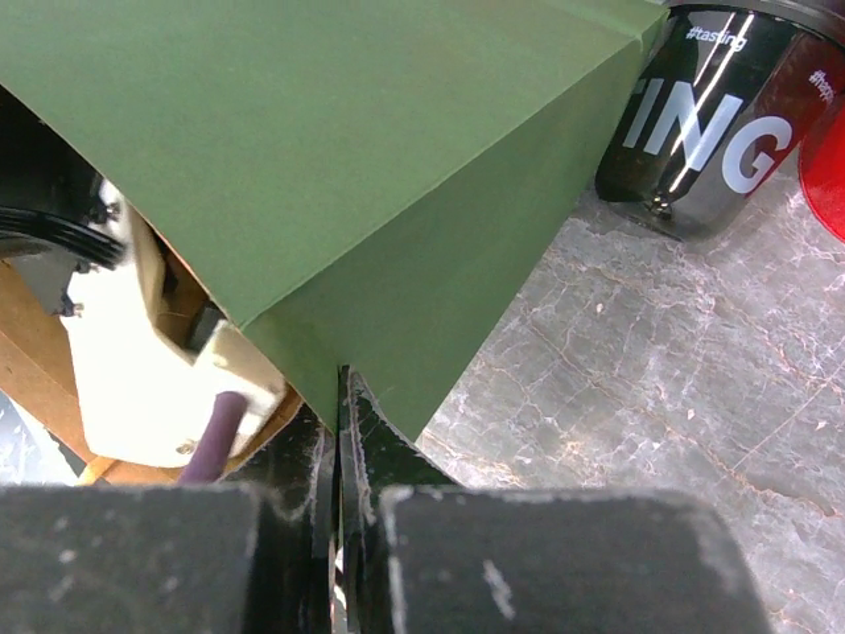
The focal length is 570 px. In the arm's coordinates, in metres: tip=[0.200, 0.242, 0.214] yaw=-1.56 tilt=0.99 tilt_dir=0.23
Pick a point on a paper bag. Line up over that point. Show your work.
Paper bag: pixel (343, 172)
Going straight down, the gripper lands at: (450, 369)
Gap right in the image: about 0.010 m, after correcting for the viewing angle (in raw pixels, the point is left of the landing spot)
Gap up in the image: about 0.048 m
Image right, in the arm's axes = (cos(yaw), sin(yaw)) = (cos(-1.56), sin(-1.56)) = (0.011, -1.000)
Image up, in the arm's axes = (-sin(yaw), cos(yaw)) = (1.000, 0.011)
Move = gap right * image right + gap up * image up = 0.010 * (0.011, -1.000) + 0.048 * (1.000, 0.011) = (0.048, -0.009) m
New position = tip + move = (0.200, 0.242) + (0.048, -0.009) = (0.248, 0.233) m
Distance to move = sqrt(0.048^2 + (-0.009)^2) = 0.049 m
Already lined up (within 0.02 m)? 0.049 >= 0.02, so no
